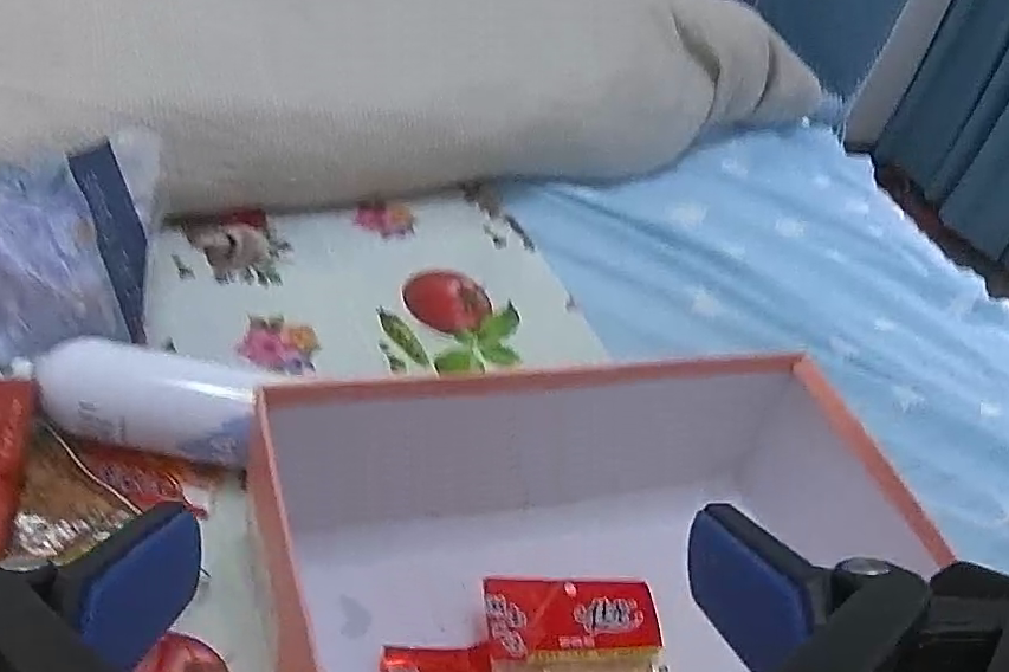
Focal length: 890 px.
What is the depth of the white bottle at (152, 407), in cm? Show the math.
True size ≈ 5.8 cm
Edges: (145, 451), (163, 351)
Apparent size = √((163 - 145)² + (451 - 351)²) = 102 px
Depth = focal length × true size / apparent size = 890 × 5.8 / 102 = 50.6 cm
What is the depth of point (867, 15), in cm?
164.8
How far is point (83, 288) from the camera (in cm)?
49.6
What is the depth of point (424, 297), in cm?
66.2
